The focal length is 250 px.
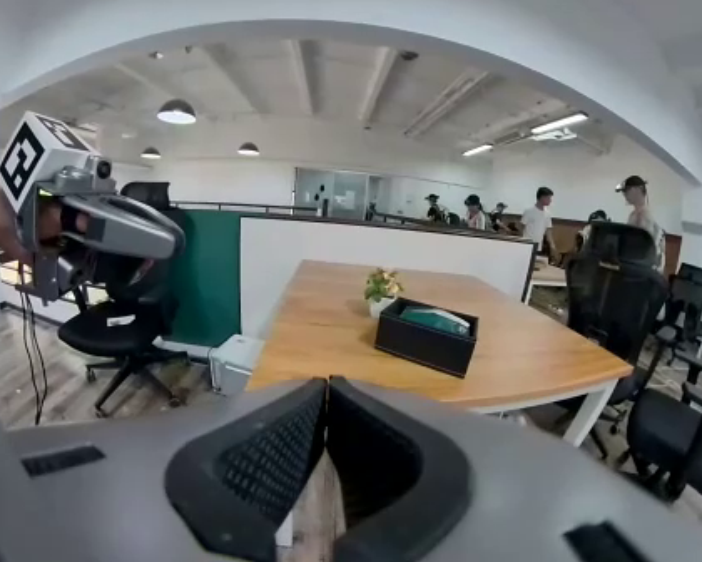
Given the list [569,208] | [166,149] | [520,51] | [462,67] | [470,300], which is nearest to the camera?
[470,300]

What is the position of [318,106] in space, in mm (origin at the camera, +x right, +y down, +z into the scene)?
(-751, -4178, 5205)

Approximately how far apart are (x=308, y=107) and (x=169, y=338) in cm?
565.3

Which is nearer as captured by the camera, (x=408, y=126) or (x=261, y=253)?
(x=261, y=253)

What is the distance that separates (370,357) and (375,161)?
6.201 meters

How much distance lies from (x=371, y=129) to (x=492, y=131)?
293.6cm

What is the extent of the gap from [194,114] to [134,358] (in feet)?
10.021

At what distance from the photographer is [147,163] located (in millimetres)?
4888

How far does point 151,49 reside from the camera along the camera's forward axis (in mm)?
1050

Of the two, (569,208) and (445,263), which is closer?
(445,263)

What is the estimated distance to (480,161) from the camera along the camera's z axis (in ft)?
19.758

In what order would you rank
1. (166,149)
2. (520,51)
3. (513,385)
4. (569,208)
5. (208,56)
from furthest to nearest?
(166,149) → (569,208) → (208,56) → (520,51) → (513,385)

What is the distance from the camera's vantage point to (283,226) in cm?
131.7

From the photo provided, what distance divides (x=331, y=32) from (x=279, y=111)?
16.100 ft

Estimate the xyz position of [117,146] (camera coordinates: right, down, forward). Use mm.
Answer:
(-5341, -2966, 3965)

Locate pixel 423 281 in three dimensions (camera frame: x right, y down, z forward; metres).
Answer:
(0.355, 0.007, 1.221)

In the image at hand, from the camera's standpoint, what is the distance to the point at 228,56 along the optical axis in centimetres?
305.6

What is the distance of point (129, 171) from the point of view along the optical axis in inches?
179.07

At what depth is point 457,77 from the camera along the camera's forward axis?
3.457 meters

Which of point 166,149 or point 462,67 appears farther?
point 166,149

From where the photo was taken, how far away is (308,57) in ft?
11.123

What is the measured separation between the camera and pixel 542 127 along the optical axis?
340.7cm

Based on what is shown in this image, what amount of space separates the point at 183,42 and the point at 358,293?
203.1cm
